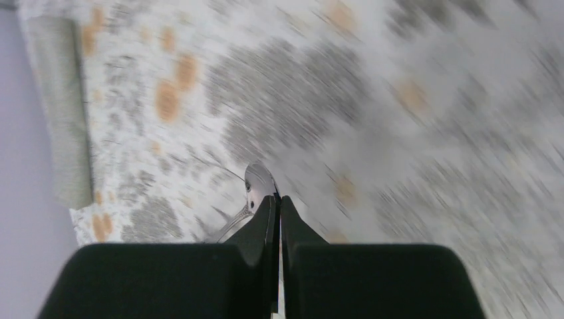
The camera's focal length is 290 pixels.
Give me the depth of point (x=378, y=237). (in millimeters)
160 millimeters
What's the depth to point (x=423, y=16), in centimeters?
13.0 centimeters
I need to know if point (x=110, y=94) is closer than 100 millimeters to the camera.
nope
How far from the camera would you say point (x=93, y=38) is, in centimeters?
33.9 centimeters
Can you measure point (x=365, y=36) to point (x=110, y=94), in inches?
12.2 inches
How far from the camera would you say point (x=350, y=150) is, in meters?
0.162 meters
